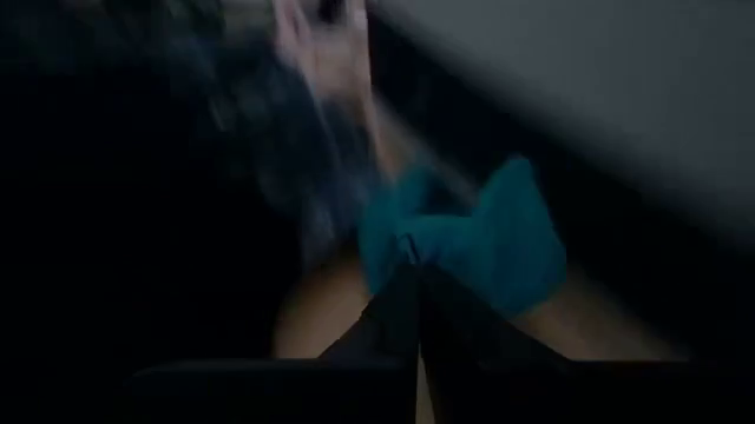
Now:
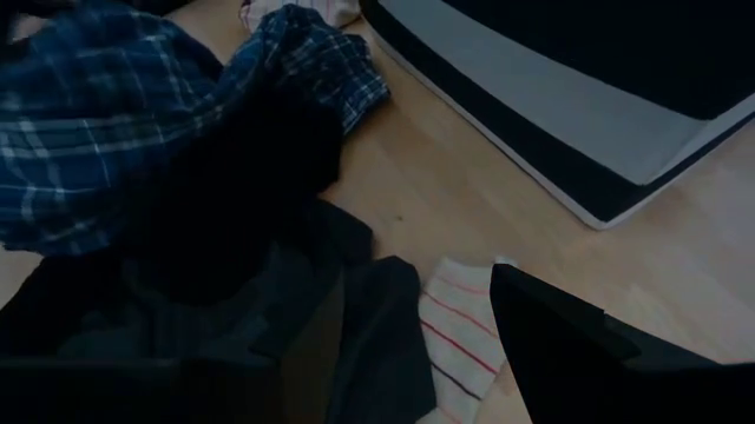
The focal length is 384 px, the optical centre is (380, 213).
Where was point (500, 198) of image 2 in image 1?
out of view
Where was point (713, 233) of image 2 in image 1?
out of view
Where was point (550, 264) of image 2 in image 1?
out of view
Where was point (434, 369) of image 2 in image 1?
out of view
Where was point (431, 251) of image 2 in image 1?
out of view
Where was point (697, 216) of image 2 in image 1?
out of view
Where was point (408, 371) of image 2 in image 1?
out of view
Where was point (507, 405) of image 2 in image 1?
out of view
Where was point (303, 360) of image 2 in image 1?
on the gripper
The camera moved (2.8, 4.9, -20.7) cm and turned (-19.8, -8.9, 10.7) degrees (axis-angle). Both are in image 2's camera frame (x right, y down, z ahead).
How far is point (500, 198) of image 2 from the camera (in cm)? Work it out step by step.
In image 1: out of view, so can't triangulate
Estimated depth ≈ 33.3 cm
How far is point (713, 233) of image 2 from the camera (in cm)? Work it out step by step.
In image 1: out of view, so can't triangulate
Estimated depth ≈ 28.8 cm
